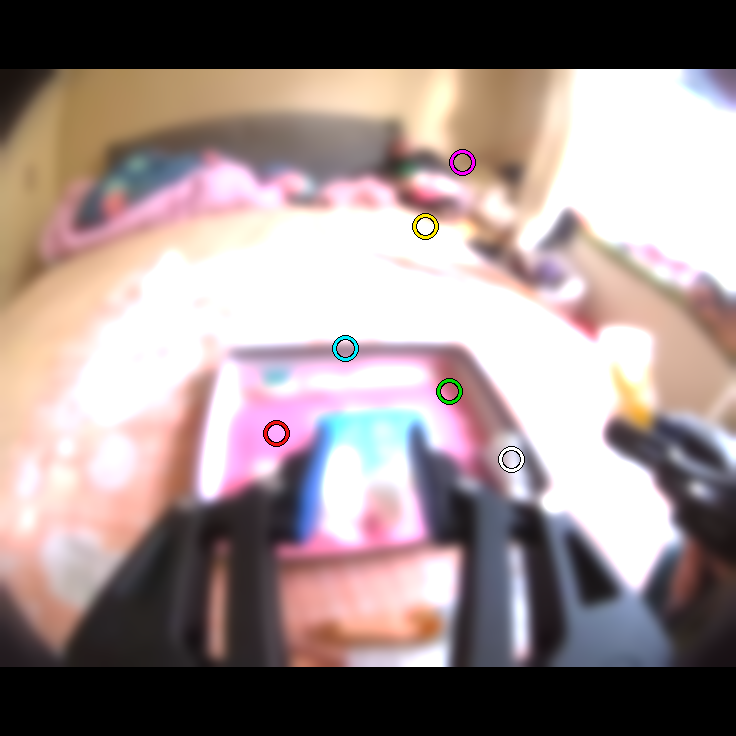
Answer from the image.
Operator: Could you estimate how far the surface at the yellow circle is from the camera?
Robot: 1.069m
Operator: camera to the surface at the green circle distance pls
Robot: 0.342m
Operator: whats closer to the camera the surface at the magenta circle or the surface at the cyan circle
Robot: the surface at the cyan circle
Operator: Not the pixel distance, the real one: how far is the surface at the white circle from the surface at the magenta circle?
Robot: 2.406m
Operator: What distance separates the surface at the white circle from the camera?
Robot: 0.232m
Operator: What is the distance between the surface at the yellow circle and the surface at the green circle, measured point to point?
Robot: 0.954m
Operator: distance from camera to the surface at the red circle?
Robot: 0.262m
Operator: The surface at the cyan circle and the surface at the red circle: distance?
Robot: 0.129m
